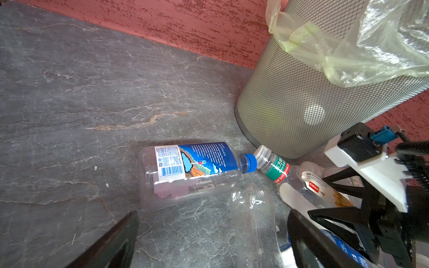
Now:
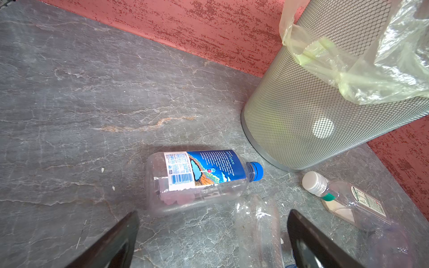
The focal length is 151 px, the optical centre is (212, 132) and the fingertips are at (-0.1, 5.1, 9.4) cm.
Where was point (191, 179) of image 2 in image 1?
[182, 171]
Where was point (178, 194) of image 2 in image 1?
[171, 187]
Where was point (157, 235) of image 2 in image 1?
[152, 228]
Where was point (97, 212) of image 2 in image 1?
[92, 209]
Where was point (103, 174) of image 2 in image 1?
[96, 172]
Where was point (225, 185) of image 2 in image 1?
[218, 177]
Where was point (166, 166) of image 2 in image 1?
[156, 159]
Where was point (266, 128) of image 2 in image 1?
[259, 118]
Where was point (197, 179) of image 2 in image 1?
[187, 170]
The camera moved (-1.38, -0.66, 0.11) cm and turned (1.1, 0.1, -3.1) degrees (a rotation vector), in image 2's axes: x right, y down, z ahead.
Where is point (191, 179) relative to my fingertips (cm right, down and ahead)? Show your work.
In image 1: (182, 171)
Lens distortion: small
With the camera's turn undone = (182, 171) rotated by (-1.1, -0.1, 3.1) degrees = (179, 172)
Parallax in x = 179 - 191 = -12 px
Pixels from centre = 179 - 212 = -33 px
Depth = (focal length * move right - pixels from centre * move ahead) / parallax = (151 * (-1.38) - (-33) * 0.11) / (-12) = (-208.38 - (-3.63)) / (-12) = -204.75 / (-12) = 17.1 cm
Right of the camera: about -2.4 cm
Down from the camera: about 4.9 cm
Offset = (right, down, depth) - fingertips = (-2.4, 4.9, 17.1) - (-0.1, 5.1, 9.4) = (-2.3, -0.2, 7.7) cm
Between the fingers? no
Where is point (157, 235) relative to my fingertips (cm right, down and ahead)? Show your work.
In image 1: (152, 228)
Lens distortion: small
With the camera's turn undone = (152, 228) rotated by (-1.1, -0.1, 3.1) degrees = (146, 229)
Parallax in x = 146 - 157 = -11 px
Pixels from centre = 146 - 212 = -66 px
Depth = (focal length * move right - pixels from centre * move ahead) / parallax = (151 * (-1.38) - (-66) * 0.11) / (-11) = (-208.38 - (-7.26)) / (-11) = -201.12 / (-11) = 18.3 cm
Right of the camera: about -6.7 cm
Down from the camera: about 11.7 cm
Offset = (right, down, depth) - fingertips = (-6.7, 11.7, 18.3) - (-0.1, 5.1, 9.4) = (-6.6, 6.6, 8.9) cm
Between the fingers? no
